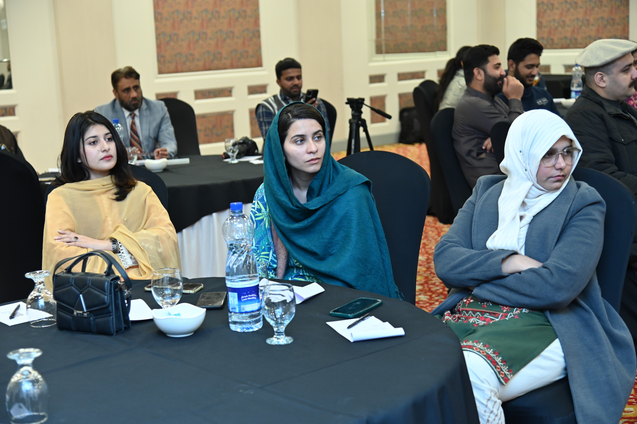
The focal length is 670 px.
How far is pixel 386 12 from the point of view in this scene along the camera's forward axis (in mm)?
9102

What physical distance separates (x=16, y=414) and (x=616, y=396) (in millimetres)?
1558

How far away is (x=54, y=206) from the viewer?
2602mm

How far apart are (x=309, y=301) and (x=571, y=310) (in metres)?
0.79

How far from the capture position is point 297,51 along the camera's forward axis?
26.4ft

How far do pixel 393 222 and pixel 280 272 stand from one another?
19.3 inches

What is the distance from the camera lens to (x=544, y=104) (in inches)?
194

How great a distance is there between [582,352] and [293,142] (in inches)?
46.0

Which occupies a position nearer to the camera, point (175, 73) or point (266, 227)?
point (266, 227)

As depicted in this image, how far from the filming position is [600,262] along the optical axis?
6.69 ft

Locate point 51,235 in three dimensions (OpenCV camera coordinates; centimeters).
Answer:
(-102, 9, 254)

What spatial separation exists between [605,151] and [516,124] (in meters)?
0.99

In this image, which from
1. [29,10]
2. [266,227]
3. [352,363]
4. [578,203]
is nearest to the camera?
[352,363]

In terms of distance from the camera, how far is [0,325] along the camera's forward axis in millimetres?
1771

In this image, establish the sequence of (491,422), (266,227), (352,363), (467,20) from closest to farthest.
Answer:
(352,363)
(491,422)
(266,227)
(467,20)

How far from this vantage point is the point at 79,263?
261 centimetres

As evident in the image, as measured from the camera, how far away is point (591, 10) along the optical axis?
350 inches

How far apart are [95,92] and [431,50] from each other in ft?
17.0

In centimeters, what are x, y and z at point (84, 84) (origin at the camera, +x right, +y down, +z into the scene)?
(-223, -121, 635)

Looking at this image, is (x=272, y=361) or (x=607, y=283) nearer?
(x=272, y=361)

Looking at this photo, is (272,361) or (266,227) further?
(266,227)

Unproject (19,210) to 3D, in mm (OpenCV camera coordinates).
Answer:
(-1393, -5, 3098)

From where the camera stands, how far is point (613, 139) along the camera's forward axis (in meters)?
2.96
